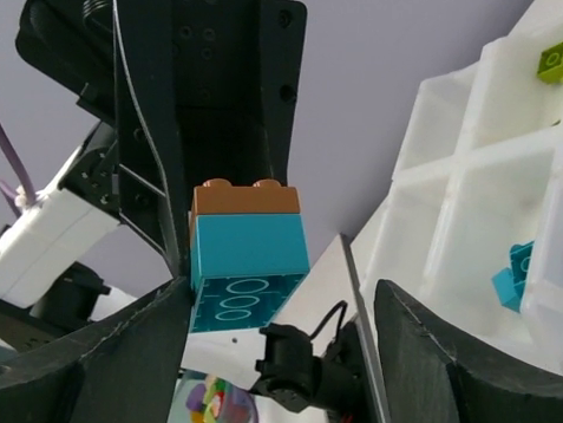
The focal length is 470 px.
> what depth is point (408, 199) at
55.1 cm
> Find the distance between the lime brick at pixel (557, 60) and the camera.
45.9 cm
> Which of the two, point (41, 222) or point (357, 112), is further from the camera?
Point (357, 112)
